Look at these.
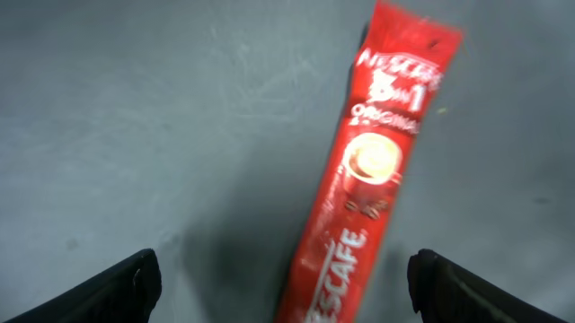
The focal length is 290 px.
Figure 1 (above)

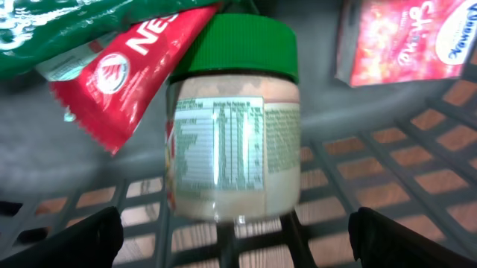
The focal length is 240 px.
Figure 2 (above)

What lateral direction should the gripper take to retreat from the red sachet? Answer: right
